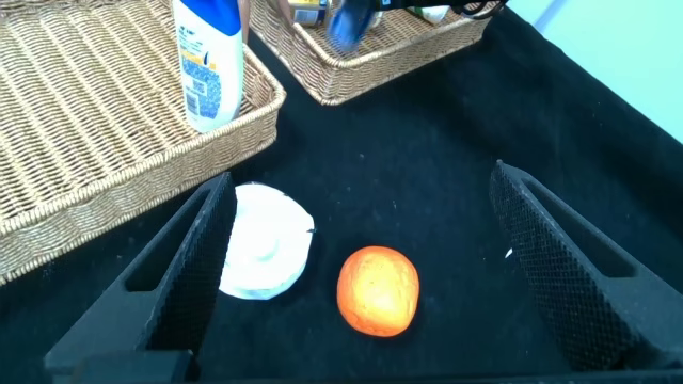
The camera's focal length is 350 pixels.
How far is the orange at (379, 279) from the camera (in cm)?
28.6
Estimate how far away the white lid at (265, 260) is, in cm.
31.8
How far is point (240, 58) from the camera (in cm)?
30.2
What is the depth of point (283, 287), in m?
0.31
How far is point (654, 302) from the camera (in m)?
0.07
